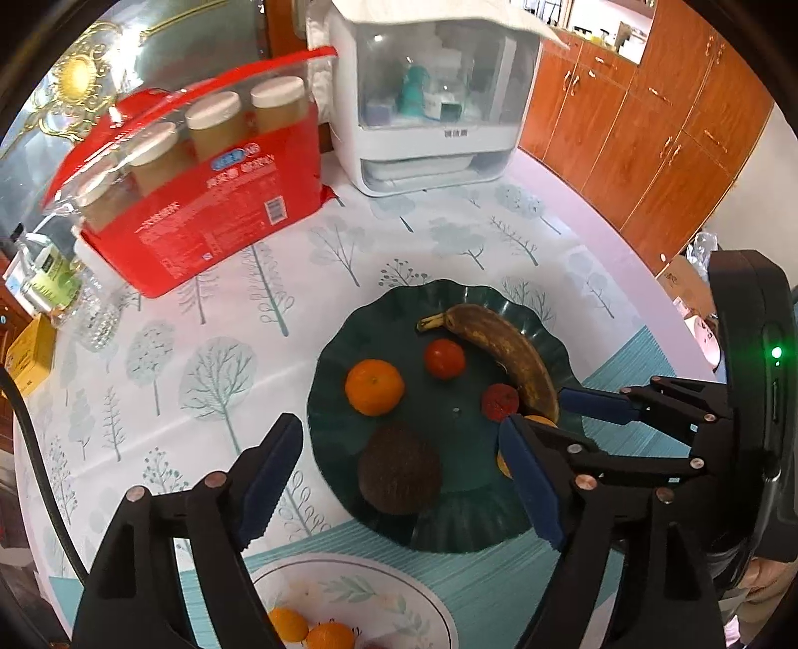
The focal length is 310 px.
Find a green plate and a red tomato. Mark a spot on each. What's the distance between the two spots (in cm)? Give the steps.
Green plate: pixel (478, 512), depth ~ 21.6 cm
Red tomato: pixel (444, 357), depth ~ 25.5 cm
Gap in the image plane ~ 12.9 cm
Depth gap = 25.5 - 21.6 = 3.9 cm
Straight-line distance = sqrt(gap in the image plane**2 + depth gap**2) = sqrt(12.9**2 + 3.9**2) = 13.5 cm
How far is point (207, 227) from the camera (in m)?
0.278
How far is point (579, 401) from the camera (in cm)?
16.5
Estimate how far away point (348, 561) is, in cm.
20.2
